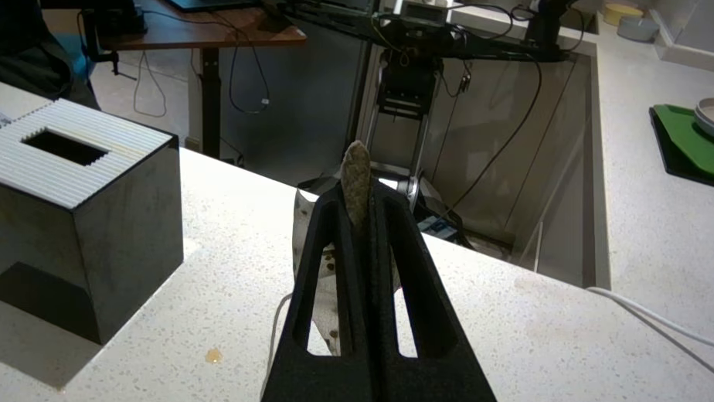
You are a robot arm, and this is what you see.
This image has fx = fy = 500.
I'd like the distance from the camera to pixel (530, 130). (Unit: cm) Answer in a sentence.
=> In camera coordinates, pixel (530, 130) has a depth of 155.2 centimeters.
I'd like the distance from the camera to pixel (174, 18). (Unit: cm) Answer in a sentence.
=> In camera coordinates, pixel (174, 18) has a depth of 132.8 centimeters.
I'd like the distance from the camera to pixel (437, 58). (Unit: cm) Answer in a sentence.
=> In camera coordinates, pixel (437, 58) has a depth of 130.3 centimeters.
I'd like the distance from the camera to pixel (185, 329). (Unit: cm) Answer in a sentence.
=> In camera coordinates, pixel (185, 329) has a depth of 45.4 centimeters.
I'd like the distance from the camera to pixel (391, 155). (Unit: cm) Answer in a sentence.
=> In camera coordinates, pixel (391, 155) has a depth of 159.1 centimeters.
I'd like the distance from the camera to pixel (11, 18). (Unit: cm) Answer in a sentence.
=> In camera coordinates, pixel (11, 18) has a depth of 84.9 centimeters.
